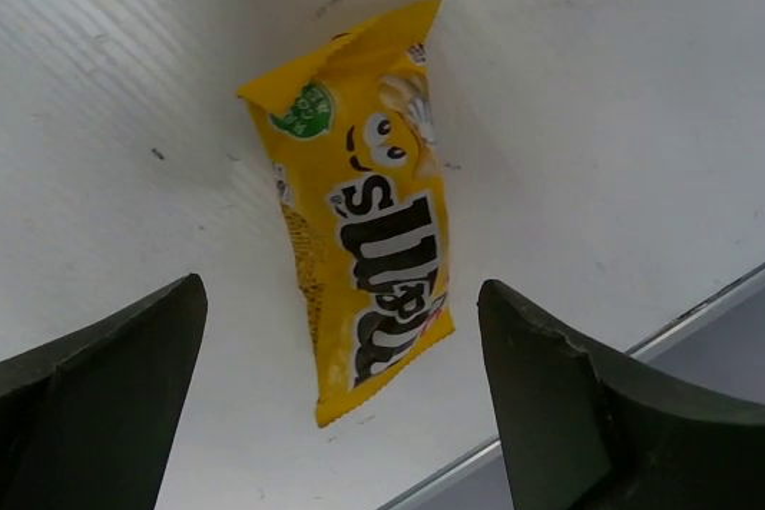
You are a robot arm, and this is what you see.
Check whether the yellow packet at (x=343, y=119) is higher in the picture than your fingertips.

Yes.

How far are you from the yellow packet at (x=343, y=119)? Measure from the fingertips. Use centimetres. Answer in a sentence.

The yellow packet at (x=343, y=119) is located 4.5 centimetres from the end effector's fingertips.

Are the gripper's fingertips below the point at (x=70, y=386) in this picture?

No.

